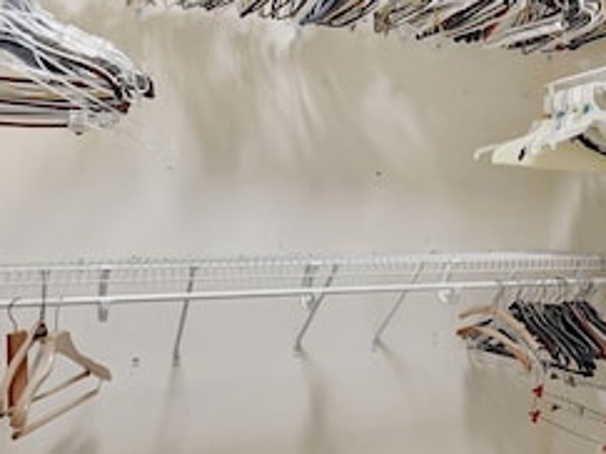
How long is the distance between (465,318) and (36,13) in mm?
1824

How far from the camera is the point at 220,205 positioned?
2306mm

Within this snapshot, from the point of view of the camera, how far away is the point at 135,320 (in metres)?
2.21

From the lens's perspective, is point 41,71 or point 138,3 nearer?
point 41,71

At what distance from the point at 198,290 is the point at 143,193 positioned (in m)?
0.37

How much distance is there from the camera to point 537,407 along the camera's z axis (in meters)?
2.71

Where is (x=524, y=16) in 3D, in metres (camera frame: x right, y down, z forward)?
(0.72, -0.68, 2.20)

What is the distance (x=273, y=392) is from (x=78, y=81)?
149 cm

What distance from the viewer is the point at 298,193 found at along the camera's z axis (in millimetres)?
2400

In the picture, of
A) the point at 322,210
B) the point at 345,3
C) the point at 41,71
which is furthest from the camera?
the point at 322,210

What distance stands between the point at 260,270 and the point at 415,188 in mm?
681

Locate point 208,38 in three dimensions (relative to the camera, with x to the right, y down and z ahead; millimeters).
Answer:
(-309, -619, 2279)

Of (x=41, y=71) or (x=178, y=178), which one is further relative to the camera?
(x=178, y=178)

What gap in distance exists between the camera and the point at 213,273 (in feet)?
7.40

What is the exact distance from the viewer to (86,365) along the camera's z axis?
186cm

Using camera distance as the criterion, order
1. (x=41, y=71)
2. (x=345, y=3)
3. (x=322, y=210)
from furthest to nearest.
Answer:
(x=322, y=210)
(x=345, y=3)
(x=41, y=71)

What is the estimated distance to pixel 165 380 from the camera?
7.38 ft

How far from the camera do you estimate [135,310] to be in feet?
7.25

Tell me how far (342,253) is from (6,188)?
3.68ft

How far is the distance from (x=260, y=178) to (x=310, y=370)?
0.71m

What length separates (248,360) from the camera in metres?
2.35

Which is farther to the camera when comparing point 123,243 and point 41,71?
point 123,243

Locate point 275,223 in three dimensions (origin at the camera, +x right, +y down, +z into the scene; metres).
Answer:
(-0.09, -0.01, 2.37)
